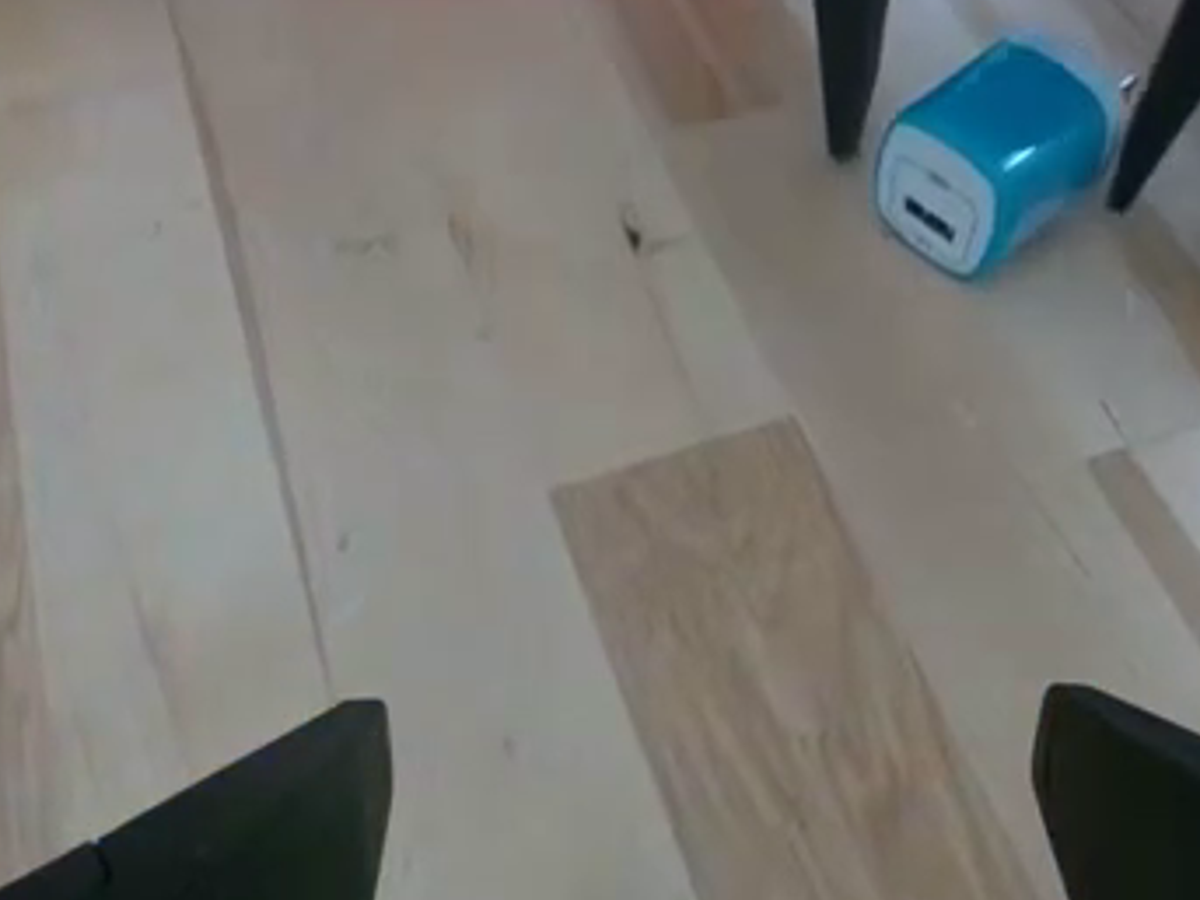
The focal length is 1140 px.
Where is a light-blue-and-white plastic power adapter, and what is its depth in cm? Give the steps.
Pixel: (1002, 141)
Opposite edges: (942, 82), (1055, 216)
Span in pixels = √((1055 - 942)² + (216 - 82)²) = 175 px
True span ≈ 3.2 cm
Depth = focal length · true span / span in pixels = 1140 · 3.2 / 175 = 20.8 cm
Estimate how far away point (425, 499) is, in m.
0.20
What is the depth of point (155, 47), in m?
0.25
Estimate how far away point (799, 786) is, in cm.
17.2
